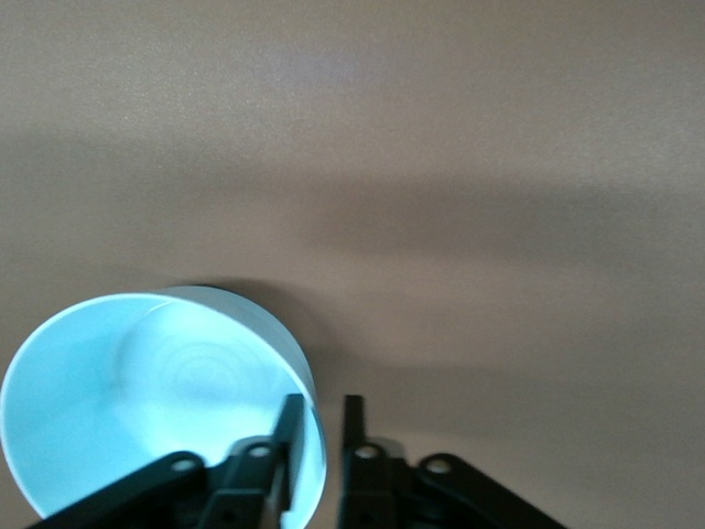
Which one is closer to the lens, the point at (383, 380) or the point at (445, 510), in this image?
the point at (445, 510)
I need to know which of the blue bowl at (133, 409) and the point at (488, 108) is farther from the camera.
the blue bowl at (133, 409)
